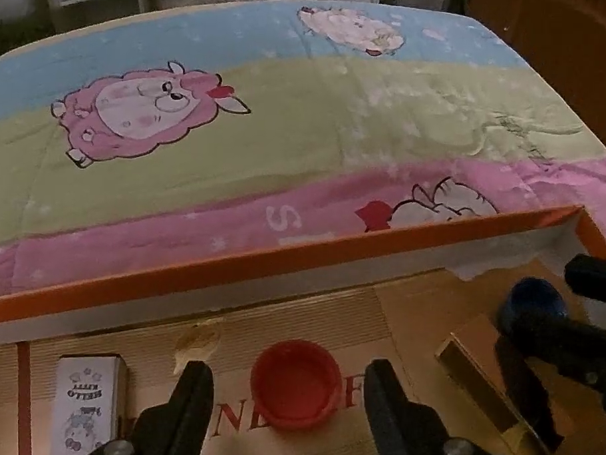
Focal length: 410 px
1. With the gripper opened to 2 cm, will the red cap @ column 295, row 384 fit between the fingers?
No
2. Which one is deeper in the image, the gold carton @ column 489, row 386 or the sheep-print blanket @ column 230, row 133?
The sheep-print blanket
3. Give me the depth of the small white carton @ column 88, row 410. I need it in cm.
12.0 cm
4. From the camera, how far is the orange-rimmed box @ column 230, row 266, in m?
0.137 m
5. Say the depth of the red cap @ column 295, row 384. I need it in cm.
13.6 cm
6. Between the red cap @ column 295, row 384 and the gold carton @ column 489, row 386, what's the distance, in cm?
7.0 cm
